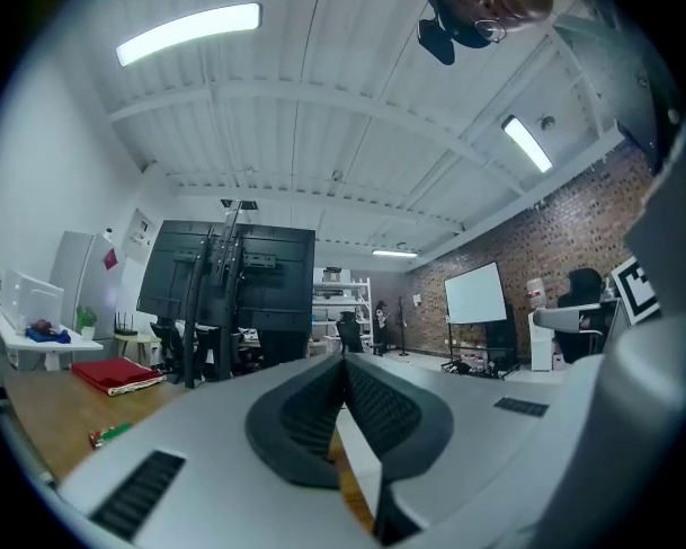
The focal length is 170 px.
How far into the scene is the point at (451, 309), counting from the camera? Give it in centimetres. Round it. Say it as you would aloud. three hundred twenty-two centimetres
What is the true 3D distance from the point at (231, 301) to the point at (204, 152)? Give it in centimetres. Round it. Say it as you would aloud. two hundred thirty-three centimetres
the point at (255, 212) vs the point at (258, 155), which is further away the point at (255, 212)
